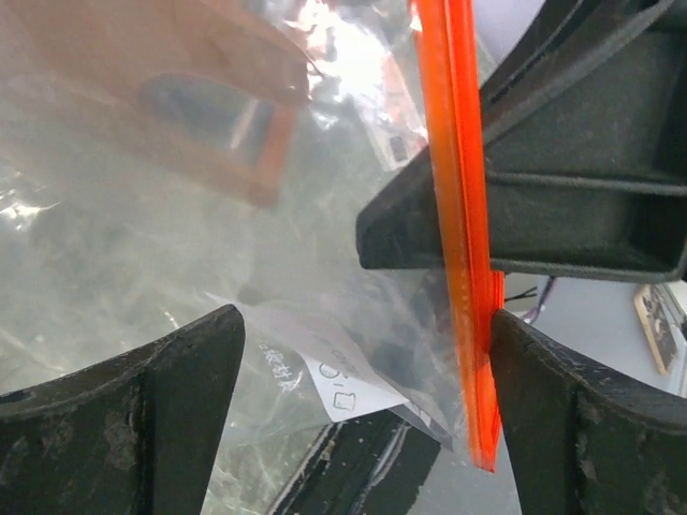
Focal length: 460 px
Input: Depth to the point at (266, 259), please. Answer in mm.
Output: I'd estimate 383 millimetres.
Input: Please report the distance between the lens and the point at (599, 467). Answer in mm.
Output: Around 69 millimetres.
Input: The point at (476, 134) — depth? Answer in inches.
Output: 3.9 inches, roughly.
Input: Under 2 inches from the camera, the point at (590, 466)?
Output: No.
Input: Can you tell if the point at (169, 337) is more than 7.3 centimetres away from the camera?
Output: Yes.
